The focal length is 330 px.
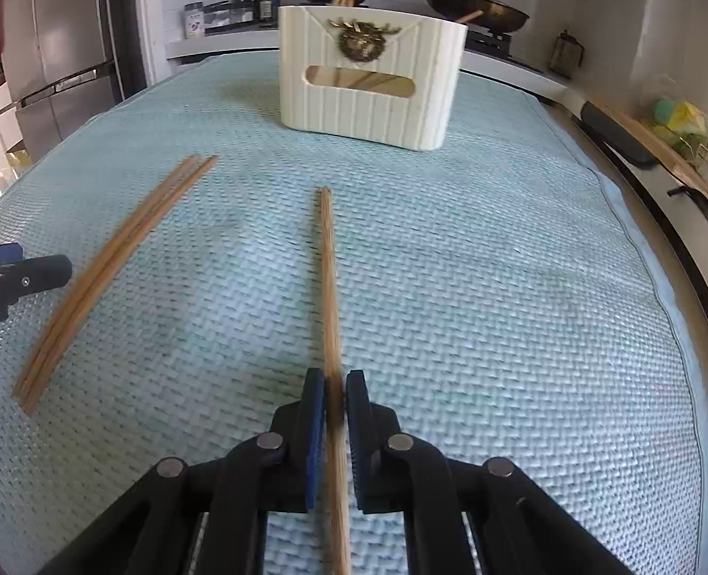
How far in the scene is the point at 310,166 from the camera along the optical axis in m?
0.237

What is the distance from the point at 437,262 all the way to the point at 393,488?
0.139m

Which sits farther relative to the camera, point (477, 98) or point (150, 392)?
point (477, 98)

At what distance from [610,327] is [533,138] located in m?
0.313

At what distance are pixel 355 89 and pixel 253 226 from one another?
0.159 metres

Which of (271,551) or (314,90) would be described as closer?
(271,551)

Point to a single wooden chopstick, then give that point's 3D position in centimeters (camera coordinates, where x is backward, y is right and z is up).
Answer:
(329, 286), at (-15.8, -1.2, 0.0)

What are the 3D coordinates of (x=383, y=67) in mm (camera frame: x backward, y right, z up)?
(-220, 27, 179)

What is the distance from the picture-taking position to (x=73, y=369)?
0.369 ft

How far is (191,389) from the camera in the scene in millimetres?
120

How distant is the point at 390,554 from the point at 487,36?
105.5cm

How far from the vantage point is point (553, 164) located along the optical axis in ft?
1.012

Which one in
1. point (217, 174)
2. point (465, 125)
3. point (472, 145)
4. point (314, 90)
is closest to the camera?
point (217, 174)

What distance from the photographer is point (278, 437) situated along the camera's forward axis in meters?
0.074

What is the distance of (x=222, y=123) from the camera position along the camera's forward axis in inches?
11.71

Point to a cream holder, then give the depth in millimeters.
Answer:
(371, 86), 238 millimeters

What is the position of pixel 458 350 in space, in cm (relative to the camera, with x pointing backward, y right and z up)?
(-14.7, 5.0, -3.0)

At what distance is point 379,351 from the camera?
5.64 inches

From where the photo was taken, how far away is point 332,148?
0.865ft

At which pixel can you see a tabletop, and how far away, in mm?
(497, 296), 171 mm
